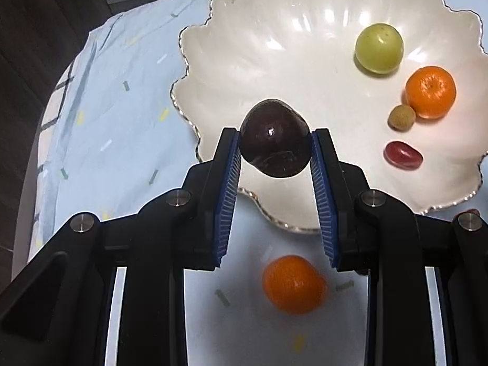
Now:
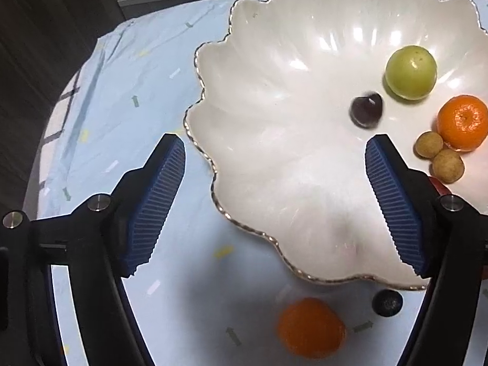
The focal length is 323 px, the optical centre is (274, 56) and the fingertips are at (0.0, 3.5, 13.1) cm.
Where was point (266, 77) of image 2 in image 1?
[245, 57]
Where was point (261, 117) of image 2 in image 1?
[241, 92]
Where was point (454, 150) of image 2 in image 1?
[423, 118]
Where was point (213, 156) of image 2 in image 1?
[197, 123]
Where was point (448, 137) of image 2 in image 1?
[416, 105]
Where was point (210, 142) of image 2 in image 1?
[195, 112]
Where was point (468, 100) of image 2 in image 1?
[433, 70]
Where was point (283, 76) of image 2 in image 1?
[260, 55]
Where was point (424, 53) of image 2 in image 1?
[390, 29]
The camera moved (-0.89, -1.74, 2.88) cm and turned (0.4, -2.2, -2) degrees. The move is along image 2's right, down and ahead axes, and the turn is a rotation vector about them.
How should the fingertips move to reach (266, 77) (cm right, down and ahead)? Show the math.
Match in image 1: (245, 57)
Lens distortion: small
With the camera's turn undone = (245, 57) rotated by (-0.4, 2.2, 2) degrees = (257, 58)
Disparity in y = 58 - 77 = -19 px
Pixels from centre = 58 - 56 = 2 px
Depth = (focal length × move down - pixels from centre × move ahead) / disparity = (323 × (-1.74) - 2 × 2.88) / (-19) = (-562.02 - 5.76) / (-19) = -567.78 / (-19) = 29.9 cm
Right of the camera = (x - centre x) × depth / focal length = (266 - 274) × 29.9 / 323 = -0.7 cm
Down from the camera = (y - centre y) × depth / focal length = (77 - 56) × 29.9 / 323 = 1.9 cm
From the fingertips = (right, down, depth) - fingertips = (-0.7, 1.9, 29.9) - (0.0, 3.5, 13.1) = (-0.7, -1.6, 16.8) cm
Is that point where the fingertips would close? no
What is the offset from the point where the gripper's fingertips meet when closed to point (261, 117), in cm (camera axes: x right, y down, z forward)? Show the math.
Match in image 1: (241, 92)
Lens distortion: small
With the camera's turn undone = (241, 92) rotated by (-0.4, 2.2, 2) degrees = (252, 93)
Disparity in y = 93 - 117 = -24 px
Pixels from centre = 93 - 56 = 37 px
Depth = (focal length × move down - pixels from centre × move ahead) / disparity = (323 × (-1.74) - 37 × 2.88) / (-24) = (-562.02 - 106.56) / (-24) = -668.58 / (-24) = 27.9 cm
Right of the camera = (x - centre x) × depth / focal length = (261 - 274) × 27.9 / 323 = -1.1 cm
Down from the camera = (y - centre y) × depth / focal length = (117 - 56) × 27.9 / 323 = 5.3 cm
From the fingertips = (right, down, depth) - fingertips = (-1.1, 5.3, 27.9) - (0.0, 3.5, 13.1) = (-1.1, 1.8, 14.8) cm
Is that point where the fingertips would close? no
